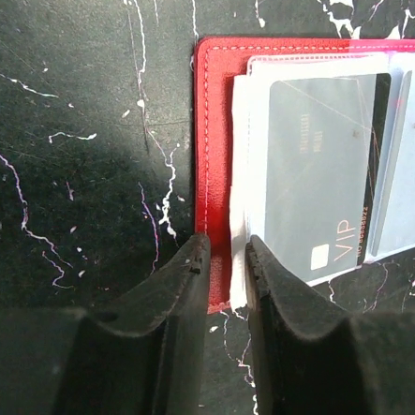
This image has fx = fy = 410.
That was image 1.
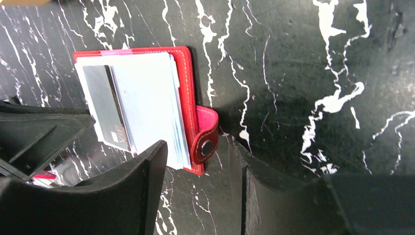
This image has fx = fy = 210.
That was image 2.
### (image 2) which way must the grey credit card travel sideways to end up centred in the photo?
right

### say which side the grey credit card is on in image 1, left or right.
right

